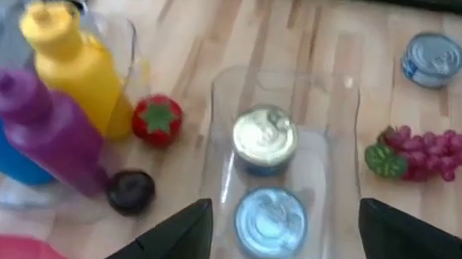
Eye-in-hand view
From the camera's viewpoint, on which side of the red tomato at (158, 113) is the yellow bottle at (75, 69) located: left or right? left
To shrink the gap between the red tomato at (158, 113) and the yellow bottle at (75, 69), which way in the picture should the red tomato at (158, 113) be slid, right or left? left
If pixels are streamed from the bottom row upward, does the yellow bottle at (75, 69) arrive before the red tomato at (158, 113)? no
